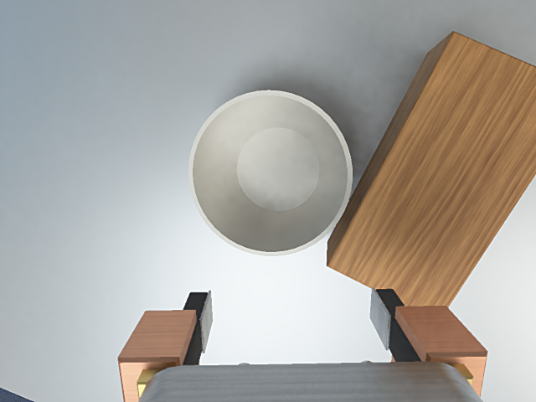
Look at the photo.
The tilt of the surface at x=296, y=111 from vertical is 24 deg.
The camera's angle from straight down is 14 deg.
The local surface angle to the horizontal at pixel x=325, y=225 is 79 deg.
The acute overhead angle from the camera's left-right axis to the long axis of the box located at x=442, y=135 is 65 deg.
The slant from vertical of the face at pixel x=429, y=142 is 90 deg.
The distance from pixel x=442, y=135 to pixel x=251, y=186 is 117mm.
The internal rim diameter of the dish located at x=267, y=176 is 86mm.
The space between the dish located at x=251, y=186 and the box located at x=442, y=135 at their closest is 4mm.
